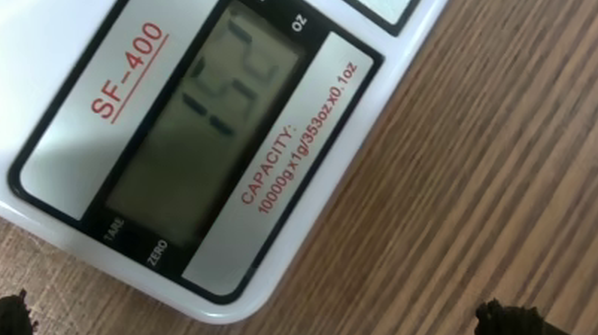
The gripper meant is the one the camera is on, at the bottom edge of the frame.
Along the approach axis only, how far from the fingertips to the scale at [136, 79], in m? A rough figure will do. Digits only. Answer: 0.03
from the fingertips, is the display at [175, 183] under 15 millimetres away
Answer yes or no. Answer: no
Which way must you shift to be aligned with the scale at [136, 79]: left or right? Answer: left
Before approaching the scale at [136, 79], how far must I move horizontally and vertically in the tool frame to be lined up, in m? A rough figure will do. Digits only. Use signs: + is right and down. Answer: -0.03, -0.04
